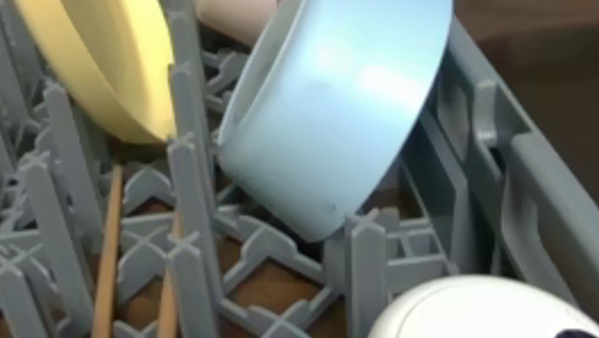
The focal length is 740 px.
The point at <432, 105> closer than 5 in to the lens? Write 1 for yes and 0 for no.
0
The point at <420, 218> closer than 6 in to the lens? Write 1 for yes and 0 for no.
0
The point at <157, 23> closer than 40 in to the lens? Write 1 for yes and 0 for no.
1
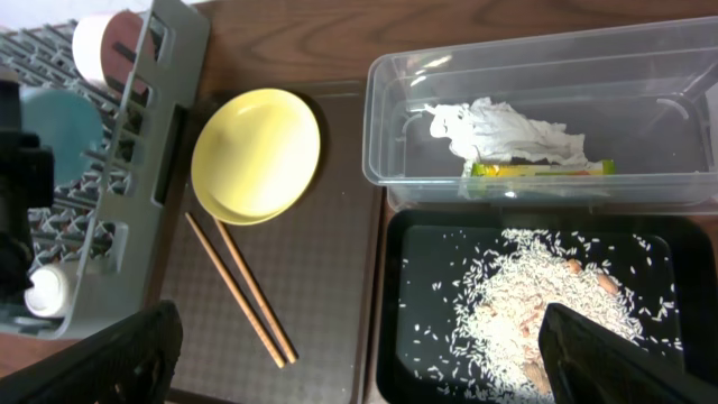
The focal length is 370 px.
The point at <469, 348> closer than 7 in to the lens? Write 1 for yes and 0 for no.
0
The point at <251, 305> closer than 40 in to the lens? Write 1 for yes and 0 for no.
1
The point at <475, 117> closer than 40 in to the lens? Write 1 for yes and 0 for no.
1
